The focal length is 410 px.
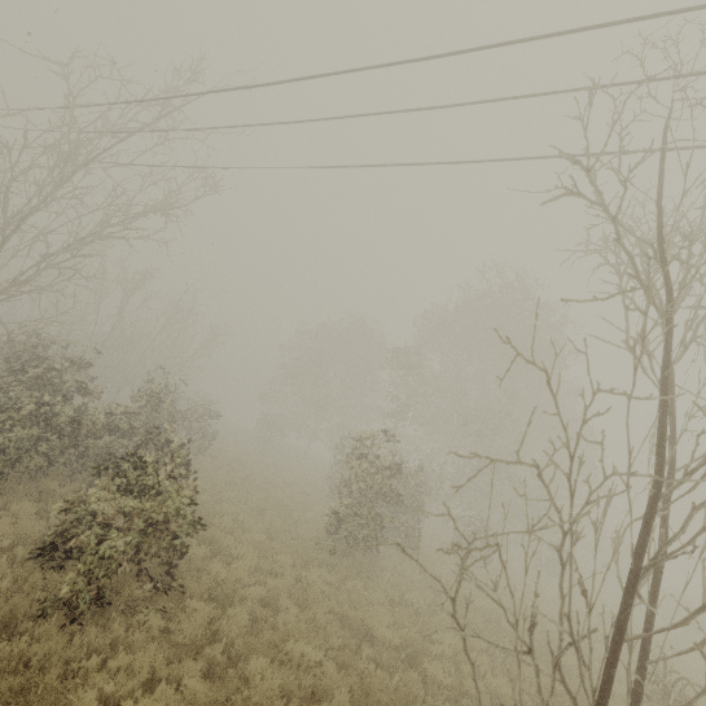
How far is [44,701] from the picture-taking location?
4.43 metres

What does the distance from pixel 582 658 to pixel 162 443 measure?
9.94 meters

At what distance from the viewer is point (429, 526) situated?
2681 cm

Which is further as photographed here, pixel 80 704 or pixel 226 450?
pixel 226 450

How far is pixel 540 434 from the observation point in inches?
1164

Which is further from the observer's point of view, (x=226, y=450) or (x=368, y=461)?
(x=226, y=450)

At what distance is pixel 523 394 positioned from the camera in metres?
28.9

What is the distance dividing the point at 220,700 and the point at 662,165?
9.28 metres

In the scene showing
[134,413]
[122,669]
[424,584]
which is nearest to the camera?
[122,669]

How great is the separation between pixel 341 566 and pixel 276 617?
13.2ft

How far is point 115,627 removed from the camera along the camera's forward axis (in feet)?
20.5

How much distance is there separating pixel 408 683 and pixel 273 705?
7.67 ft

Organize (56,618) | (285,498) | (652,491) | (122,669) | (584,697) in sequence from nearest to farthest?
(652,491), (122,669), (56,618), (584,697), (285,498)

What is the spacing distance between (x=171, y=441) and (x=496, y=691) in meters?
9.16

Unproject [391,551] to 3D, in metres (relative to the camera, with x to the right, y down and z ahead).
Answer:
(1.47, 7.32, 15.42)

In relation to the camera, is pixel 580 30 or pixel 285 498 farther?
pixel 285 498

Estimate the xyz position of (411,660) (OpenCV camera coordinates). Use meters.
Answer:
(1.18, 6.12, 8.35)

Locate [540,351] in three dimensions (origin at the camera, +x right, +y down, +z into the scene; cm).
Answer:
(1148, -5, 2479)

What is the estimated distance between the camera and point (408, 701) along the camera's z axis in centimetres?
742

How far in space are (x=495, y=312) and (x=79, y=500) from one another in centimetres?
2527
